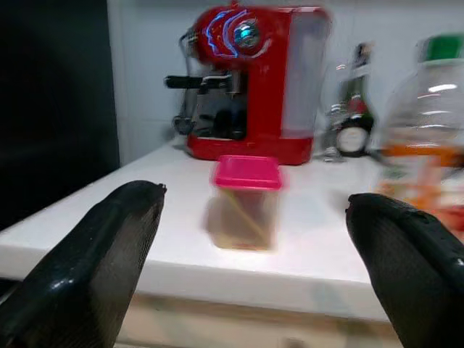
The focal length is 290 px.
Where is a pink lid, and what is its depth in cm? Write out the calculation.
Position in the image: (237, 172)
Endpoints: (215, 171), (279, 174)
Size in the image = √((279 - 215)² + (174 - 171)²) = 64 px
Real size ≈ 5.1 cm
Distance from the camera = focal length × real size / size in the image = 290 × 5.1 / 64 = 23.1 cm
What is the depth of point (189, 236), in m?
0.253
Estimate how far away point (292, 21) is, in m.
0.477
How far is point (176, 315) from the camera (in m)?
0.224
